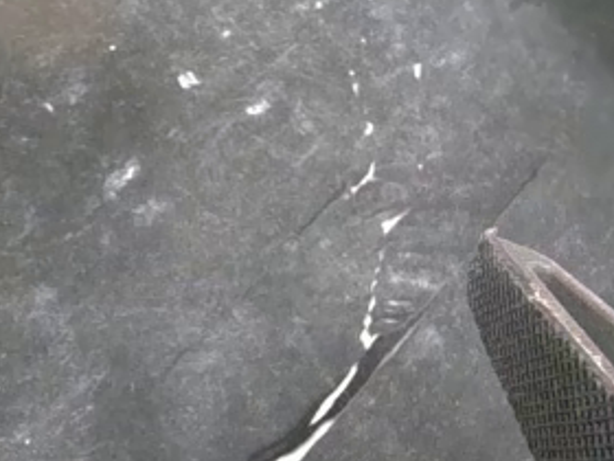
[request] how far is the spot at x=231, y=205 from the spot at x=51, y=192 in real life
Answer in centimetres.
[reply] About 6.7 centimetres.
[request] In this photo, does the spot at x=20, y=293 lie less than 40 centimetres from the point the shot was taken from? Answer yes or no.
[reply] Yes.
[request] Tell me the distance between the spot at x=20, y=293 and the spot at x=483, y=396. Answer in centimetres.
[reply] About 19.0 centimetres.
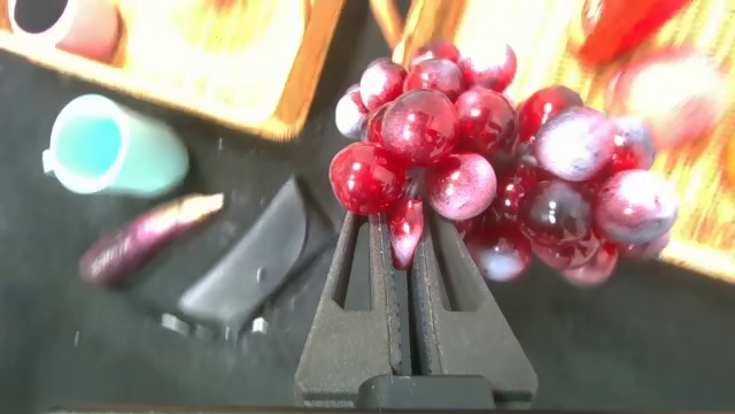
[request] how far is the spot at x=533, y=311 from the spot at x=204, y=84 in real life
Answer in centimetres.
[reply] About 39.9 centimetres.
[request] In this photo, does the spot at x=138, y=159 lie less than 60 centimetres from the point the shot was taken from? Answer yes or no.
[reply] Yes.
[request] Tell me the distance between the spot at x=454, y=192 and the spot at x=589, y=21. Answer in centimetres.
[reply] About 24.6 centimetres.
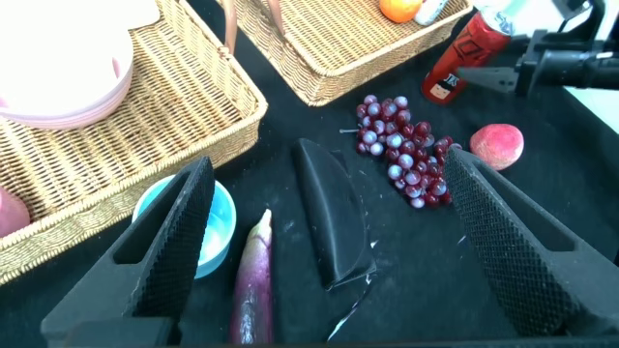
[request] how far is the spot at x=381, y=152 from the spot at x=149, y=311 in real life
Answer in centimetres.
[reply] About 38.7 centimetres.
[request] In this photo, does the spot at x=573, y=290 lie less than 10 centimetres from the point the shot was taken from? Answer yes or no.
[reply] Yes.
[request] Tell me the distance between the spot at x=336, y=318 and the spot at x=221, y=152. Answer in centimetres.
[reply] About 22.0 centimetres.
